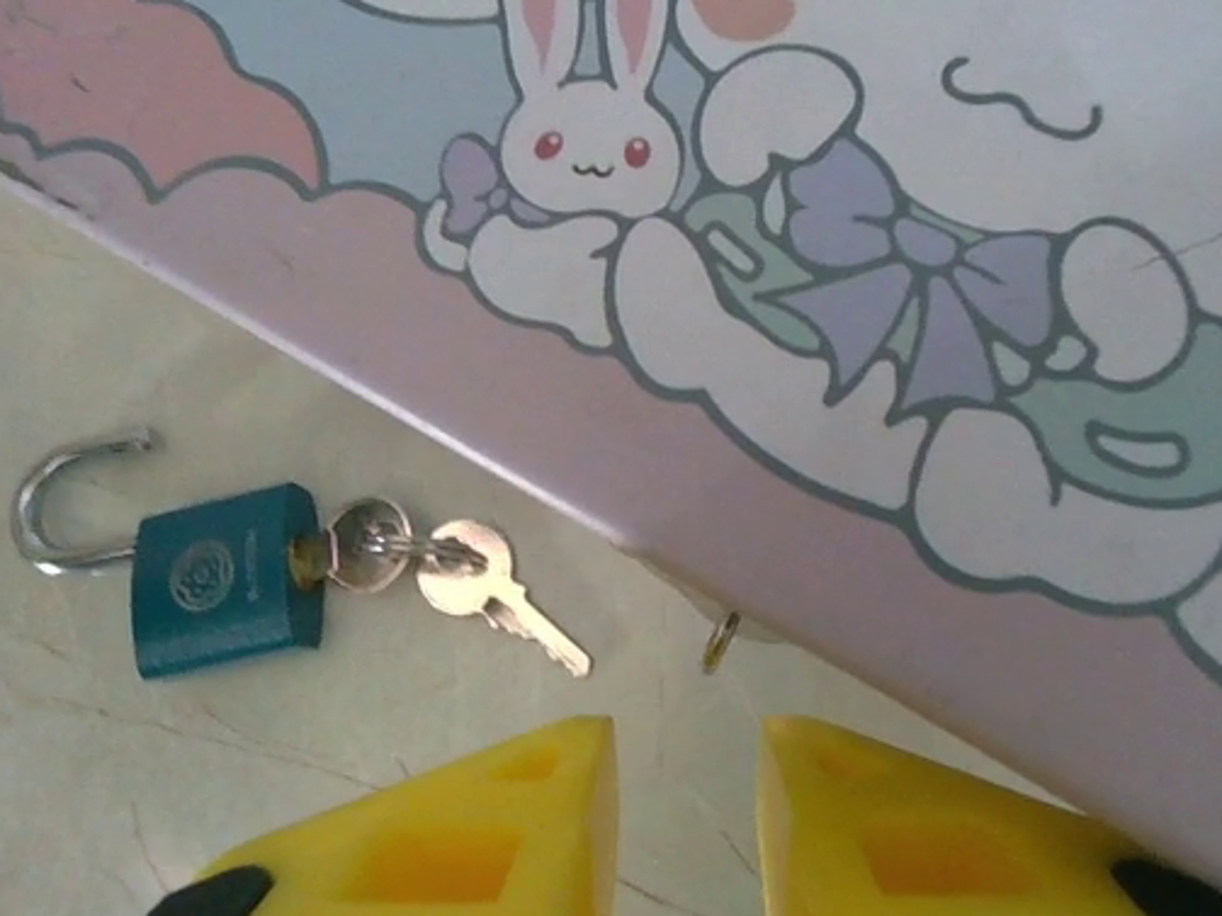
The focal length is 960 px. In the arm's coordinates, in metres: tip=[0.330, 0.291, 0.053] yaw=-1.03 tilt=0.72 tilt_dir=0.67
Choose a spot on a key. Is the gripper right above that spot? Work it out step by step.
Key: pixel (353, 540)
Spot straight below the gripper: (719, 735)
Gap right in the picture ≈ -0.055 m
Gap up in the picture ≈ 0.028 m
Picture right, in the arm's axes = (cos(yaw), sin(yaw)) = (cos(-1.03), sin(-1.03)) = (0.515, -0.857)
Picture up, in the arm's axes = (-sin(yaw), cos(yaw)) = (0.857, 0.515)
Move = gap right × picture right + gap up × picture up = -0.055 × (0.515, -0.857) + 0.028 × (0.857, 0.515) = (-0.004, 0.062) m
Target = tip + move = (0.330, 0.291) + (-0.004, 0.062) = (0.326, 0.353) m
Distance to move = √((-0.004)² + 0.062²) = 0.062 m
Lined up (within 0.02 m)? 0.062 ≥ 0.02, so no
